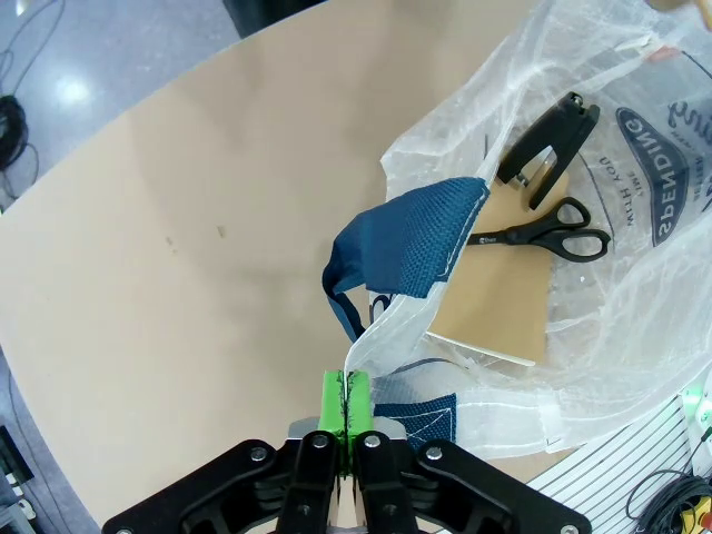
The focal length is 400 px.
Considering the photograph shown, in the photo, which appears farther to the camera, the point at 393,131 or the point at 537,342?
the point at 393,131

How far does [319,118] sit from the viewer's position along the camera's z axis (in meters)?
0.390

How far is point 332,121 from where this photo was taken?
0.390m

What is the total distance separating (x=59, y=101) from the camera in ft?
4.117

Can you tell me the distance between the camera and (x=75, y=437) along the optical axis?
0.389m

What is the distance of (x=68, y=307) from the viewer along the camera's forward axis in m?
0.389

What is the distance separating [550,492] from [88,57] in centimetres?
205.7

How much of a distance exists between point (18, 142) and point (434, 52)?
1.828 metres

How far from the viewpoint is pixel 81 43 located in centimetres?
125.7

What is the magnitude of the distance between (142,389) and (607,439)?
68.8 cm

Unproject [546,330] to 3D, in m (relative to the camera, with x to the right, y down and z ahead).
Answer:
(0.179, 0.054, 0.348)

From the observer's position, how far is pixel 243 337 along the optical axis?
1.282ft

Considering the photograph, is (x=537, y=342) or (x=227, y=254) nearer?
(x=537, y=342)

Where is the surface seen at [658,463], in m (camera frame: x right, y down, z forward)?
(0.569, 0.359, 0.543)

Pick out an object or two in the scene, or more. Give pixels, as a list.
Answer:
- shopping bag (623,335)
- navy strap (407,238)

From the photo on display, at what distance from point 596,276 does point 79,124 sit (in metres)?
1.717

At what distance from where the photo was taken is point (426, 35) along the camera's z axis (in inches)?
15.30
